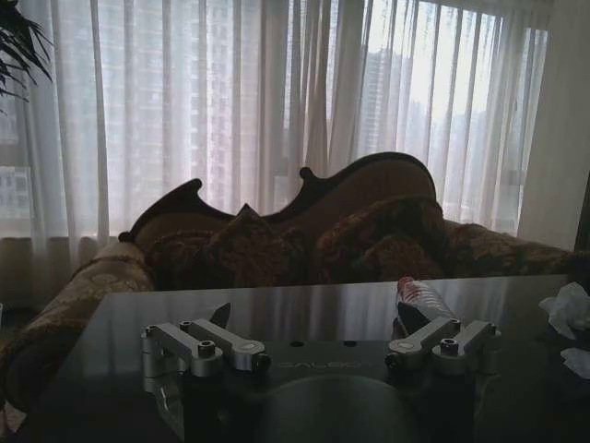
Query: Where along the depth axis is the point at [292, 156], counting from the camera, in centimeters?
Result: roughly 244.2 centimeters
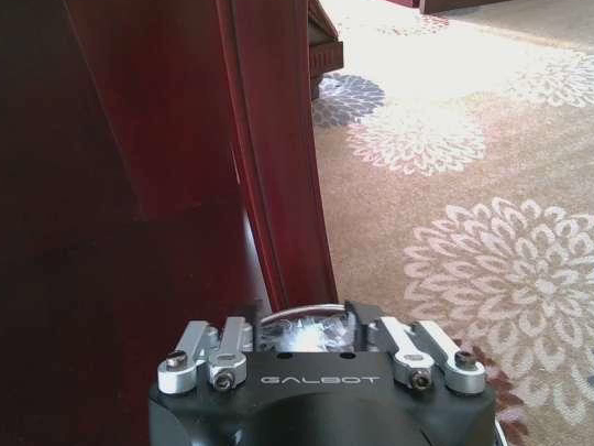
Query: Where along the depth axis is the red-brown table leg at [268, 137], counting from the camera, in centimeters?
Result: roughly 35.1 centimeters
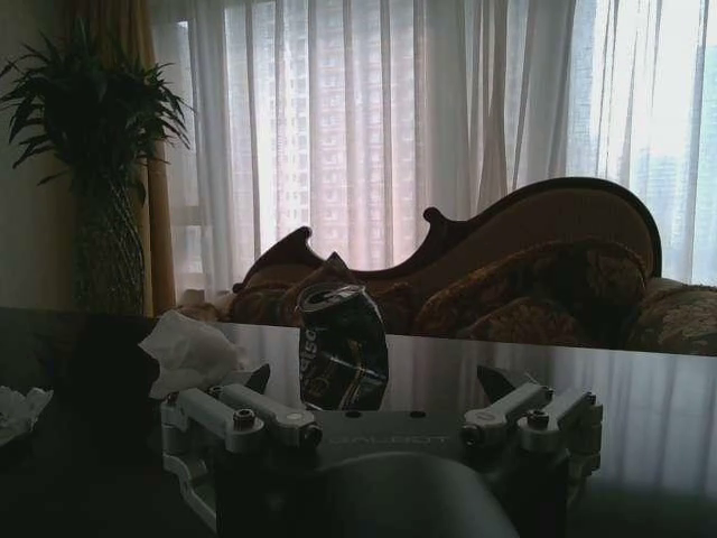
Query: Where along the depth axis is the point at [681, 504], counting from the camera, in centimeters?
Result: roughly 21.8 centimeters
